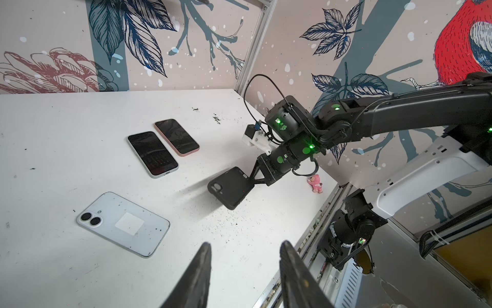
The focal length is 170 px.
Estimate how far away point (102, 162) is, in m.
0.399
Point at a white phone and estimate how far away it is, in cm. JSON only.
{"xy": [113, 217], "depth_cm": 32.8}
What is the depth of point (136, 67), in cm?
60.5
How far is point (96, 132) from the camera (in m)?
0.448
